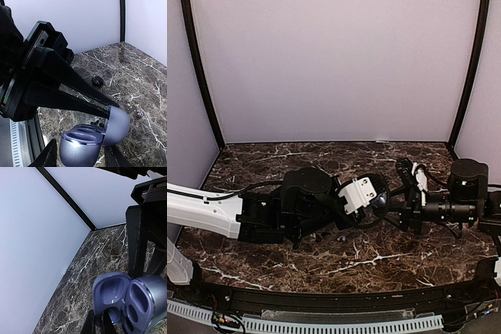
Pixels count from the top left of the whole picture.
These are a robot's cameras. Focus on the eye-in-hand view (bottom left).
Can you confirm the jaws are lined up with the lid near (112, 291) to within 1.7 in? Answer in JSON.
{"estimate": true}
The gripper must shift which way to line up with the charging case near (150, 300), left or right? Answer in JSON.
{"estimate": "right"}
